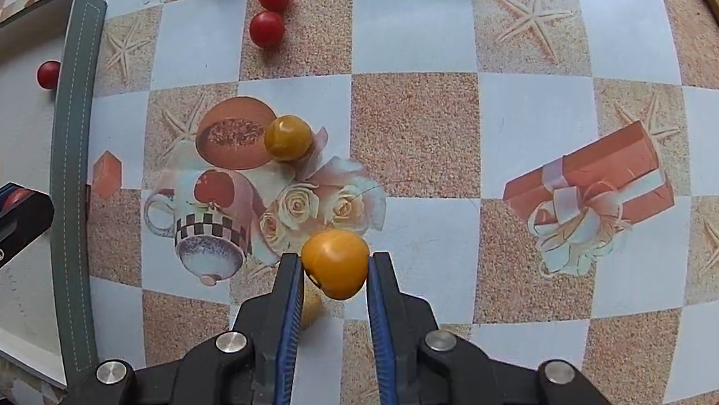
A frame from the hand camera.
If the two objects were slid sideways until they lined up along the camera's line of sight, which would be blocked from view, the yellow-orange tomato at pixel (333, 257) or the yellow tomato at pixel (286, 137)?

the yellow tomato

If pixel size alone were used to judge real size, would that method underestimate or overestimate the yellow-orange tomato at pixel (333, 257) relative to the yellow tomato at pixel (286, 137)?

overestimate

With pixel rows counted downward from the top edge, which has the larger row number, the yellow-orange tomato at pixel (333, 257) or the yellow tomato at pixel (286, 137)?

the yellow-orange tomato

